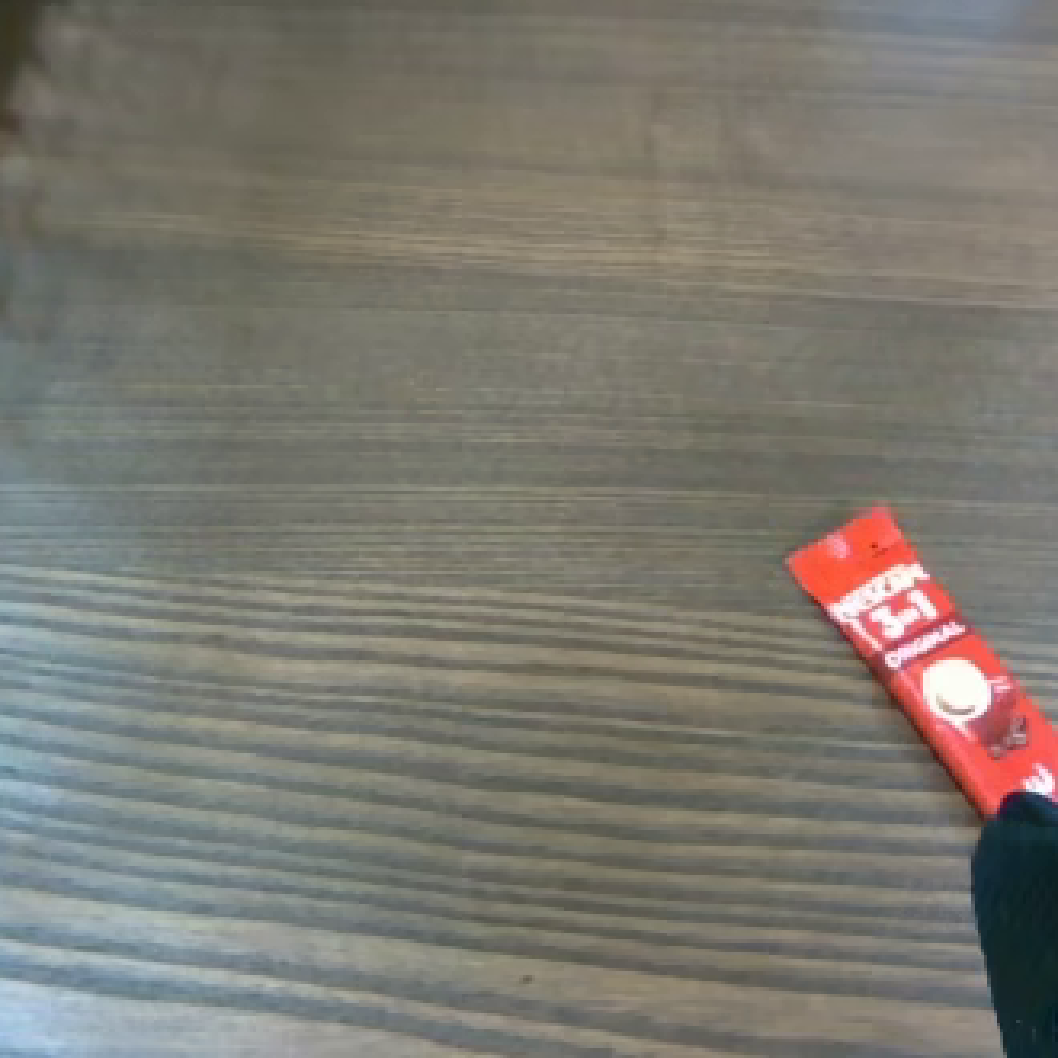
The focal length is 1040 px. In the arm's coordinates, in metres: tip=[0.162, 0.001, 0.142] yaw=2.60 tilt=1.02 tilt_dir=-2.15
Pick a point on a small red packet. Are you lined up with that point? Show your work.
Small red packet: at (979, 719)
Going straight down, the gripper lands at: (411, 1014)
Offset right in the picture ≈ 0.142 m
Offset up in the picture ≈ 0.067 m
Picture right, in the arm's axes = (cos(yaw), sin(yaw)) = (cos(2.60), sin(2.60)) = (-0.857, 0.516)
Picture up, in the arm's axes = (-sin(yaw), cos(yaw)) = (-0.516, -0.857)
Move = offset right * picture right + offset up * picture up = 0.142 * (-0.857, 0.516) + 0.067 * (-0.516, -0.857) = (-0.156, 0.016) m
Target = tip + move = (0.162, 0.001) + (-0.156, 0.016) = (0.006, 0.017) m
Length of the move = sqrt((-0.156)^2 + 0.016^2) = 0.157 m
Lined up (within 0.02 m)? 0.157 >= 0.02, so no
